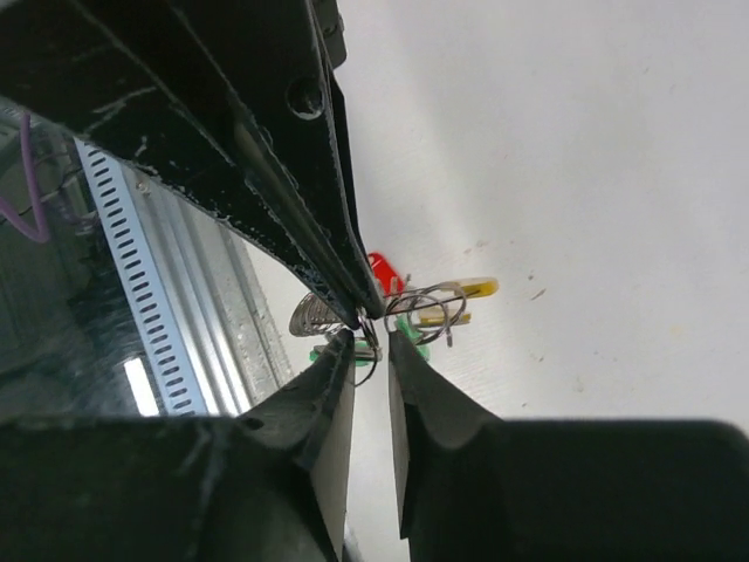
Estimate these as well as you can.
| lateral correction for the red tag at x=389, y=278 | right |
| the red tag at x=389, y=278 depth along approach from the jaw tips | 18.3 cm |
